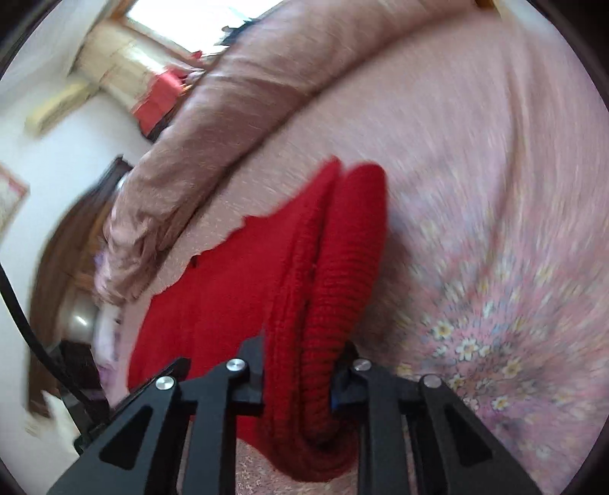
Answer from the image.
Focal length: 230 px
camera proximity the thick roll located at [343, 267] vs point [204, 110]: The thick roll located at [343, 267].
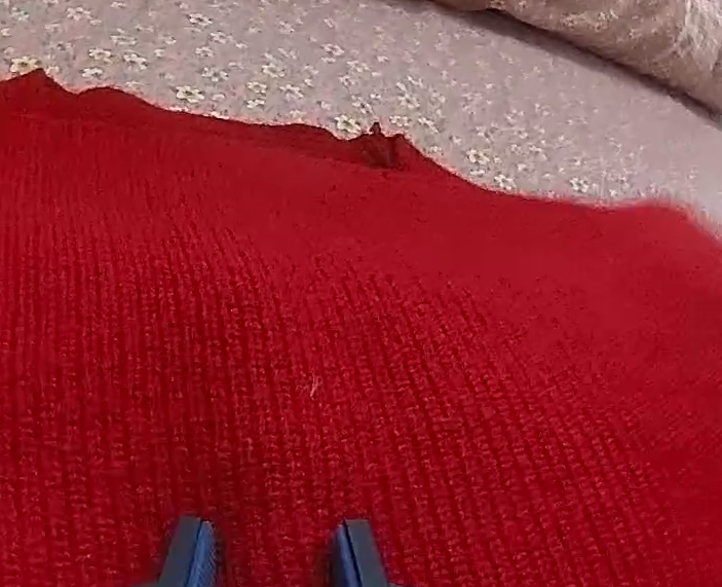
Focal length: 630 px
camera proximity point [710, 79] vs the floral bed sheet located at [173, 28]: The floral bed sheet located at [173, 28].
